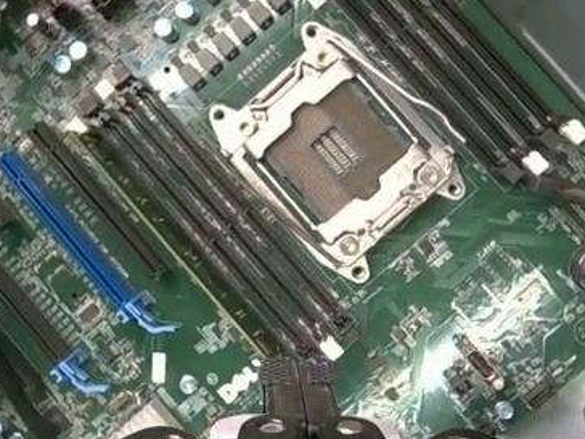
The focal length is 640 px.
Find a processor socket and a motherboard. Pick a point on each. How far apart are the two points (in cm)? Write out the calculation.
Processor socket: at (333, 150), depth ~ 28.5 cm
Motherboard: at (257, 139), depth ~ 28.4 cm
Offset in the image plane ~ 3.4 cm
Depth offset = 28.5 - 28.4 = 0.1 cm
Total distance = sqrt(offset in the image plane**2 + depth offset**2) = sqrt(3.4**2 + 0.1**2) = 3.4 cm
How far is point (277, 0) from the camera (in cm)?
28.3
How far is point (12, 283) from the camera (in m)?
0.301
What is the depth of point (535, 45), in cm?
27.2
